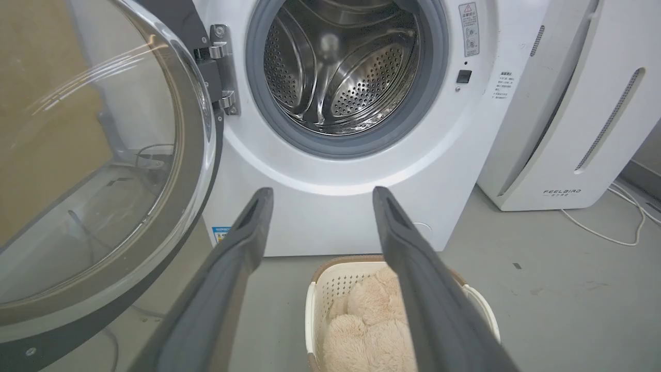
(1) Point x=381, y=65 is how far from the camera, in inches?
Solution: 28.8 inches
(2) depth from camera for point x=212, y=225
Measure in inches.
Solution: 23.0 inches
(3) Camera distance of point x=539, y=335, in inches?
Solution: 21.2 inches
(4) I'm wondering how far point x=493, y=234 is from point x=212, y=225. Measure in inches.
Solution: 32.7 inches
